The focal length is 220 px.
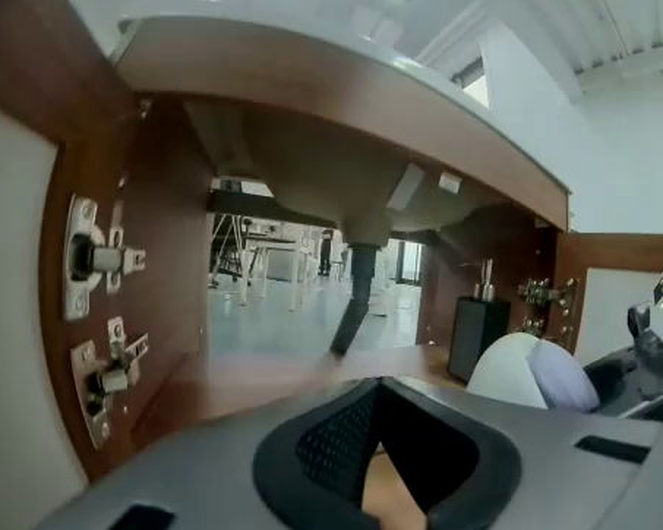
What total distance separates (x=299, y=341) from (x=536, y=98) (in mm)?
3493

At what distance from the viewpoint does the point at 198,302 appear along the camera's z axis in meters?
0.404

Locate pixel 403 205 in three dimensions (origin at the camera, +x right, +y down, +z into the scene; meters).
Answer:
(0.090, -0.077, 0.270)

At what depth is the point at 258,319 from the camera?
1.080 m

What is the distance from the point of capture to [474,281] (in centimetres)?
42.8

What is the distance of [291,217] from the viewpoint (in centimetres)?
48.4

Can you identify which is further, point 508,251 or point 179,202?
point 508,251

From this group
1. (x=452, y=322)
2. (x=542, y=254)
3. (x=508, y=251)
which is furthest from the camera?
(x=452, y=322)

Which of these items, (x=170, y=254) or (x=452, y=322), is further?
(x=452, y=322)

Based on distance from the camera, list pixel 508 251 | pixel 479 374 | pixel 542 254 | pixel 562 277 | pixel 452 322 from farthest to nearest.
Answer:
pixel 452 322, pixel 508 251, pixel 542 254, pixel 562 277, pixel 479 374

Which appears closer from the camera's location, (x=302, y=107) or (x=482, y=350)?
(x=302, y=107)

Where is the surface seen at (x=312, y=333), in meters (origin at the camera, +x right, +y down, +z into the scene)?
(-0.087, 0.295, 0.946)

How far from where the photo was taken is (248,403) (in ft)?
0.738

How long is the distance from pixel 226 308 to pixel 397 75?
1338 millimetres

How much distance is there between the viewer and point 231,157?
36.8 centimetres

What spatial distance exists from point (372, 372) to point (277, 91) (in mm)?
349

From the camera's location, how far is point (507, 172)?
0.186m

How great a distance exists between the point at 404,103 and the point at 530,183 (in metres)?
0.198

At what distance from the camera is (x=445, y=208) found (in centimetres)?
29.2

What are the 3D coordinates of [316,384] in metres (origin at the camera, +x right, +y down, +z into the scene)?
(-0.024, 0.160, 0.278)

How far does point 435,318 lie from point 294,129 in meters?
0.542

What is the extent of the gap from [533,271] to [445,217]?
20.1 centimetres

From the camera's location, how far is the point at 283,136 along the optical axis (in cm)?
22.3
